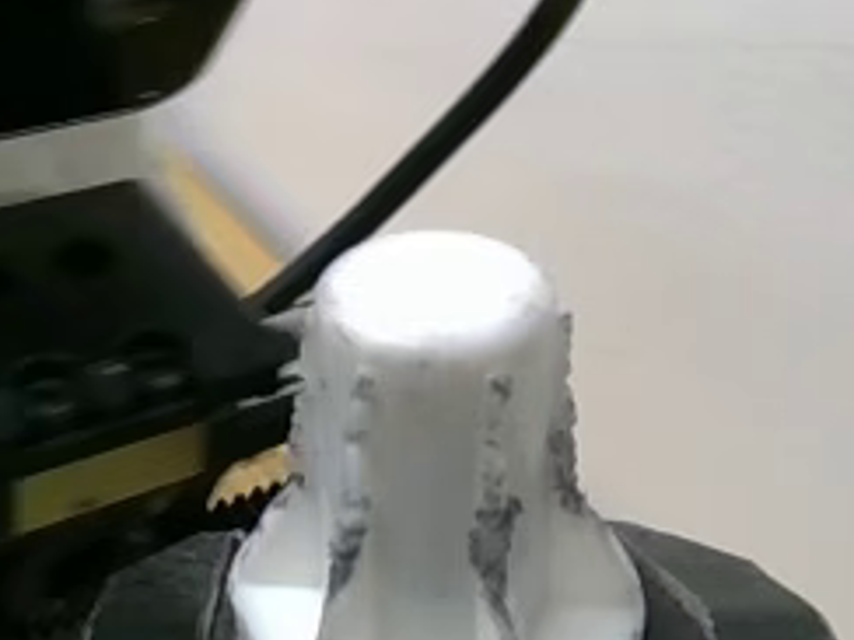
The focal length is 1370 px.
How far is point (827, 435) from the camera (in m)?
0.35
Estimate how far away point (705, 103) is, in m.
0.35
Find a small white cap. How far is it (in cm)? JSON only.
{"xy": [439, 613], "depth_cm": 7.8}
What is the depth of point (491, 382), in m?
0.07
